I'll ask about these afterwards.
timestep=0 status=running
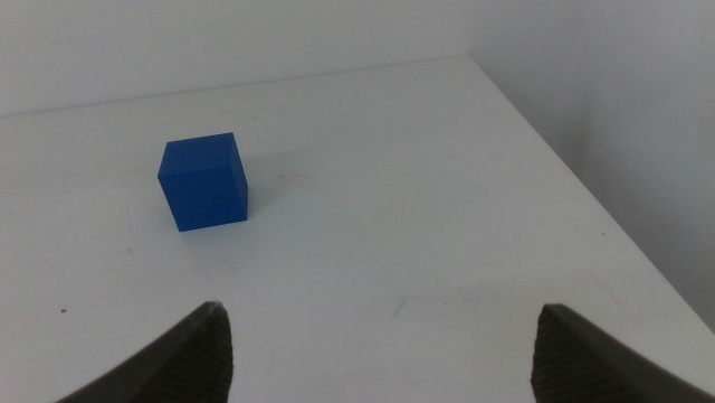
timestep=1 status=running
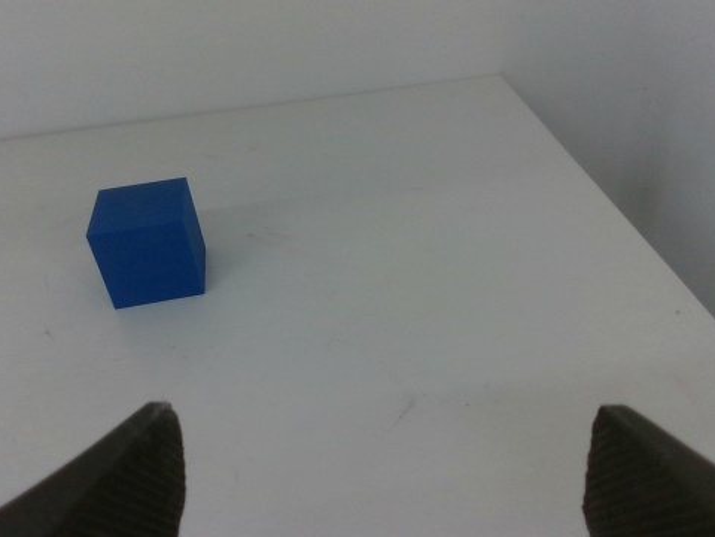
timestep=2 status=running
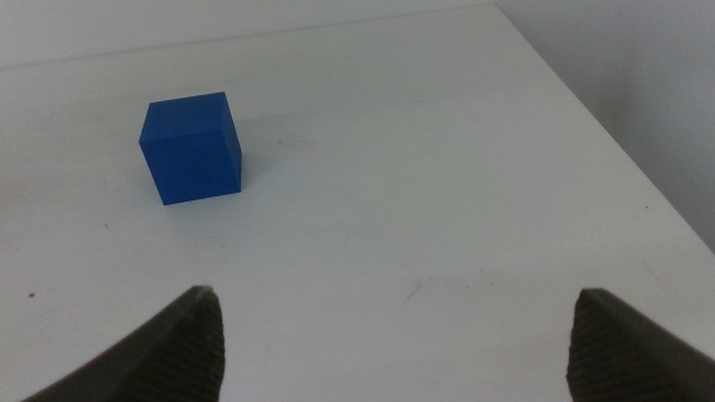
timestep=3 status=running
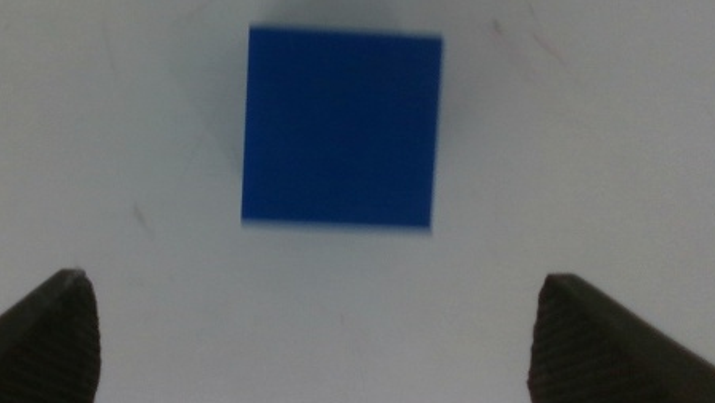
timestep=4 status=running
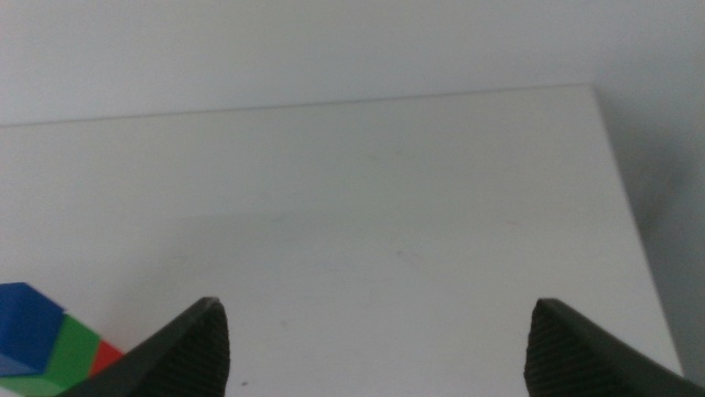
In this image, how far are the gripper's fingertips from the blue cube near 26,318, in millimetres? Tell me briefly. About 333 millimetres.
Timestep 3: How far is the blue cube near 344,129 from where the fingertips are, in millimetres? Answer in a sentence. It's 76 millimetres.
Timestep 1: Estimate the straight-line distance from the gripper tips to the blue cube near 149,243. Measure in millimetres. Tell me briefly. Close to 272 millimetres.
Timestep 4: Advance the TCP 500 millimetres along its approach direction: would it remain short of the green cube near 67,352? no
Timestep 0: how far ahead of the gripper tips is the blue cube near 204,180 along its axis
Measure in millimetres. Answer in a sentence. I'd say 243 millimetres.
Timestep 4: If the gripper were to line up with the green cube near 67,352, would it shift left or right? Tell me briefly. Left.
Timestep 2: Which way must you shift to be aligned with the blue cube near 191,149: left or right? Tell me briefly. Should be left.
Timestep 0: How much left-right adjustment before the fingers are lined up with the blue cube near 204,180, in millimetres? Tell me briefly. Probably 116 millimetres left.
